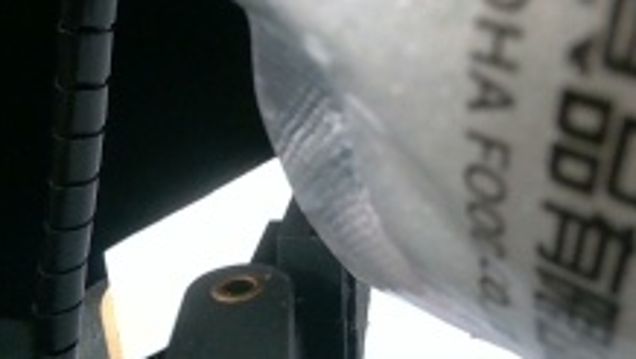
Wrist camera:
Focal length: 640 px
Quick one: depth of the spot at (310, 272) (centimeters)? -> About 9.0 cm
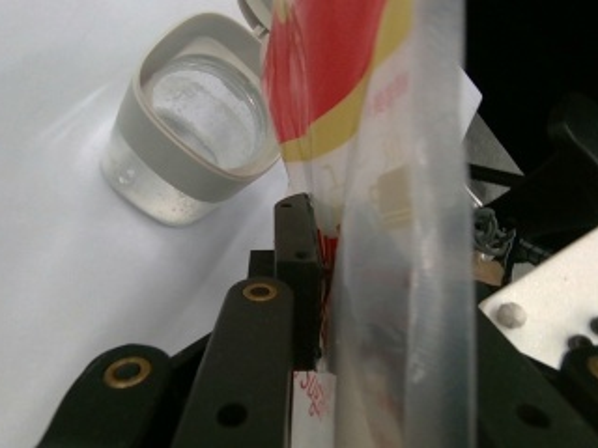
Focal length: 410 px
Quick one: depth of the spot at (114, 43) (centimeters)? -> About 26.3 cm
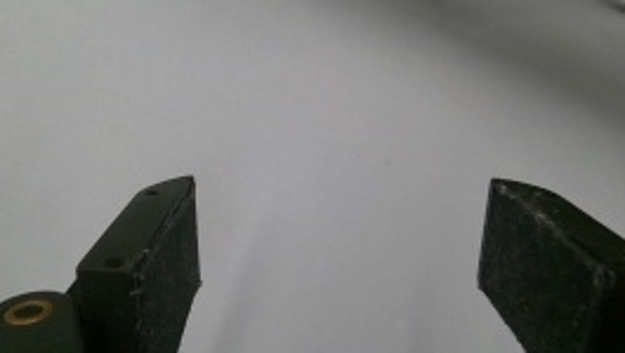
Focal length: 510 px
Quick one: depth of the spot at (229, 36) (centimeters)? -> About 23.4 cm
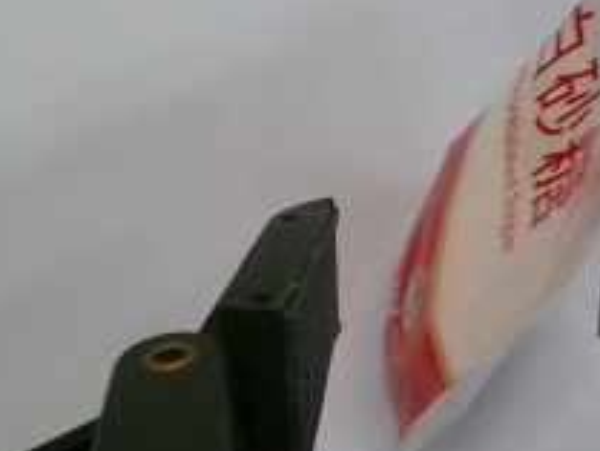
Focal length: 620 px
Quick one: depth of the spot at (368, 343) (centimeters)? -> About 22.1 cm
